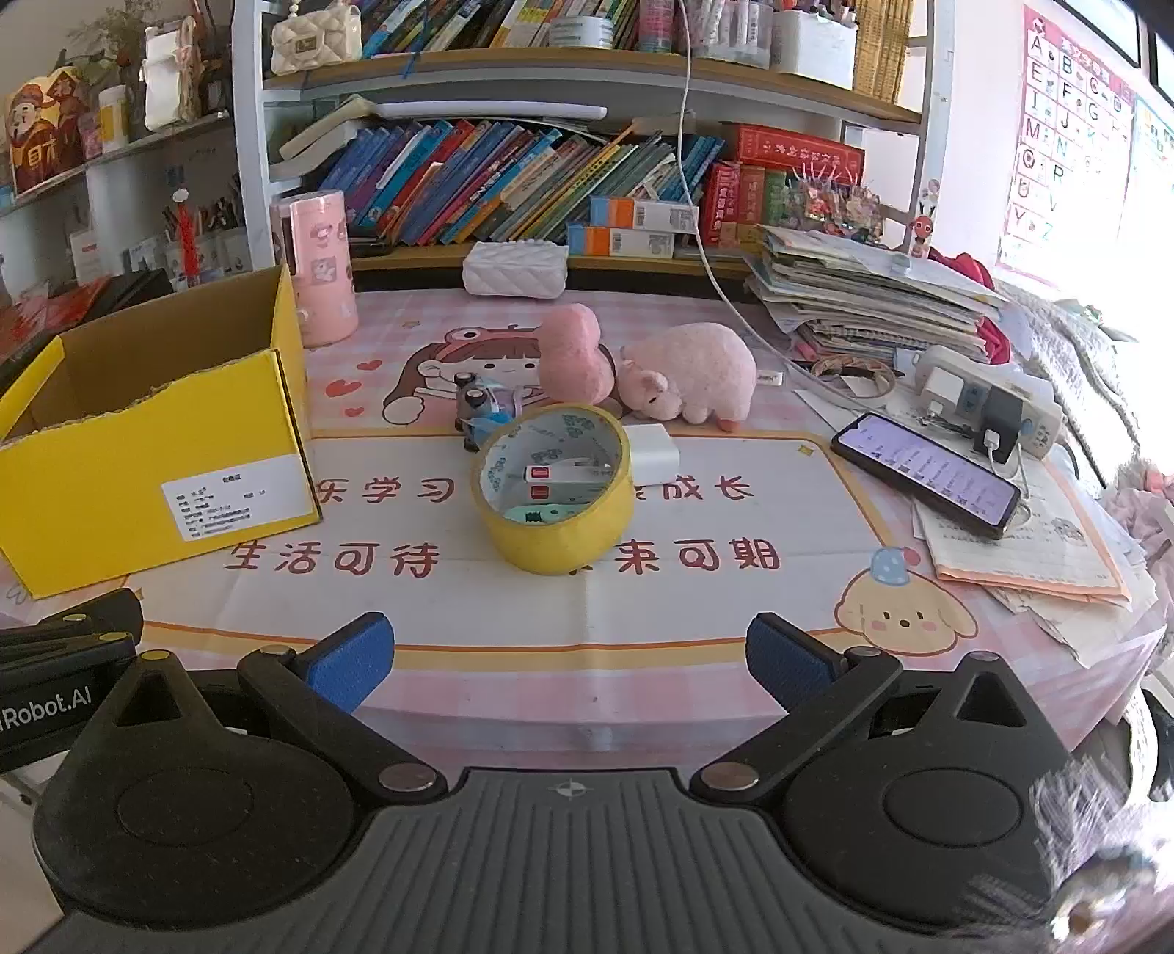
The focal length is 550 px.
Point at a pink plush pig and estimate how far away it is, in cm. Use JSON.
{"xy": [690, 371], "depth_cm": 37.9}
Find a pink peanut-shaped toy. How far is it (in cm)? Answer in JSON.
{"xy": [577, 357], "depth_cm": 38.5}
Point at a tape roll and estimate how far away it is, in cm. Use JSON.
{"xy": [556, 490], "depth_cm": 31.0}
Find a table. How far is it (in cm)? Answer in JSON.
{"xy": [661, 646], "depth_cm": 25.5}
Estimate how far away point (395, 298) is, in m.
0.647
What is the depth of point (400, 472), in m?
0.358
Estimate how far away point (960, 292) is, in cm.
44.6
